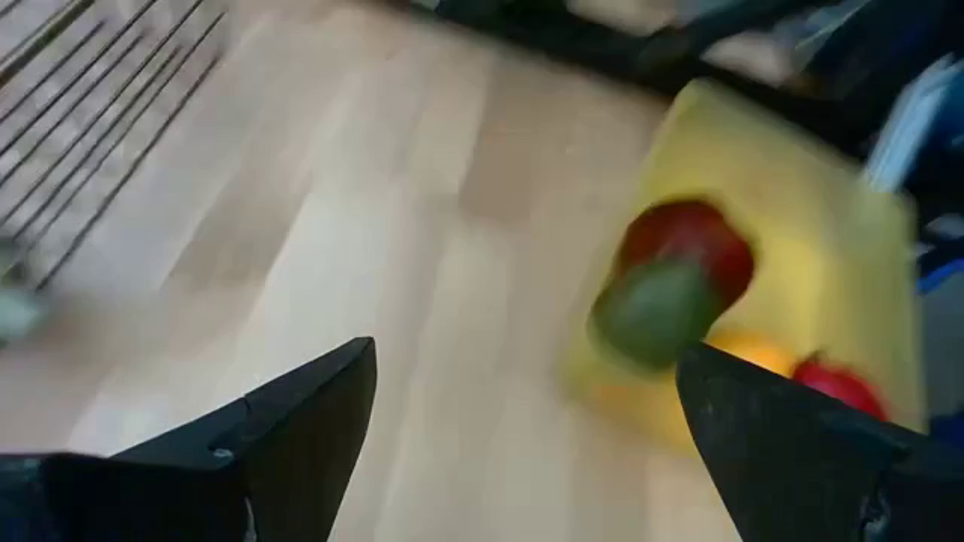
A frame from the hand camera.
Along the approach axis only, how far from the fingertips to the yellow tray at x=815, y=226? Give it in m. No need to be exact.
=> approximately 0.28 meters
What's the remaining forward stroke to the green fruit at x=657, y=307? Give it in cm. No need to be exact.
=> approximately 11 centimeters
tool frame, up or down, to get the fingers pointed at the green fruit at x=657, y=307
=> down
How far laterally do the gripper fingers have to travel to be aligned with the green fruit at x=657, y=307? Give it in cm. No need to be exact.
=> right by 7 centimeters
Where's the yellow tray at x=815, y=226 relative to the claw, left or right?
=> right
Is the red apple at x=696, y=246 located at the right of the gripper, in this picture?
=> yes
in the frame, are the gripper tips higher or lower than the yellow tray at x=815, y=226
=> lower
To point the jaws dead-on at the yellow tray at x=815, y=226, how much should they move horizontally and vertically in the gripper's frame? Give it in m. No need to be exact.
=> right by 0.25 meters / down by 0.04 meters
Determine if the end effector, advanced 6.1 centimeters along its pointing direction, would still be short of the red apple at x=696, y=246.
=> yes
